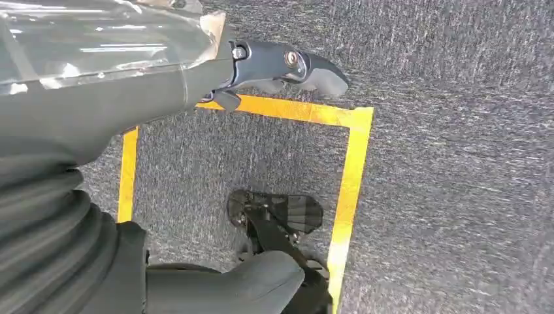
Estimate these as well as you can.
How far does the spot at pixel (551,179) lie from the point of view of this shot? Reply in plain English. About 0.194 meters.
